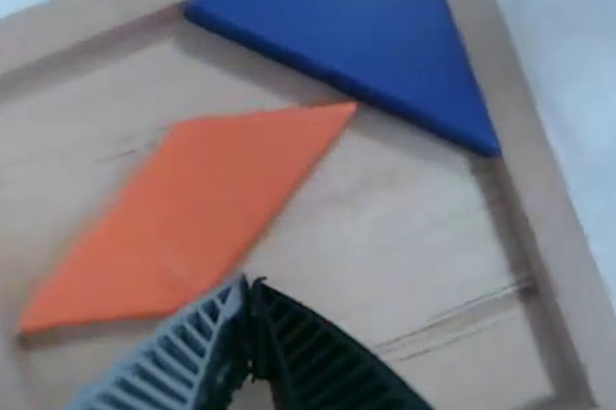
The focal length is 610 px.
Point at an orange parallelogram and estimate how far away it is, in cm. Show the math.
Pixel: (185, 211)
Edges: (135, 171), (239, 261)
Size in the image = √((239 - 135)² + (261 - 171)²) = 138 px
Real size ≈ 2.7 cm
Distance from the camera = focal length × real size / size in the image = 610 × 2.7 / 138 = 11.9 cm
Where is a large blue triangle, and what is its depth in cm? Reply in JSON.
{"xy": [359, 15], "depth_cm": 11.5}
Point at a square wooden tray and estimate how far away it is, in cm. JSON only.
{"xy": [529, 219], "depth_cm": 12.3}
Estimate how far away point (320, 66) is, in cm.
11.6
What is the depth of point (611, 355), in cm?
12.4
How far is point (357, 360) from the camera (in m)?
0.101
